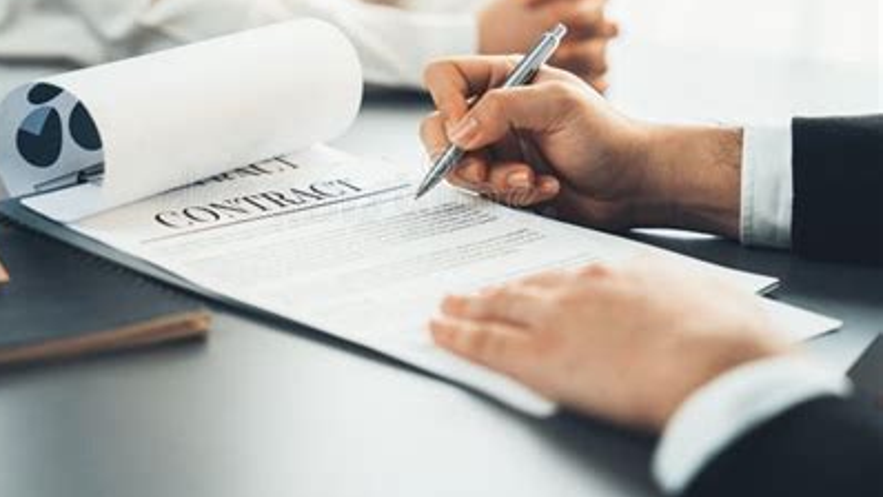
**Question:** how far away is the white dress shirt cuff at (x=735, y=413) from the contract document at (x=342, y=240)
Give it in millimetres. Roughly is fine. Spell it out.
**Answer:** Two hundred twenty-eight millimetres

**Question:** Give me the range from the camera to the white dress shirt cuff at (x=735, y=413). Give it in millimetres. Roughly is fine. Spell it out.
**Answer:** Six hundred ninety-nine millimetres

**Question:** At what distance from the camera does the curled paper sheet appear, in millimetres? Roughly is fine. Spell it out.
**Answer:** Nine hundred thirty-three millimetres

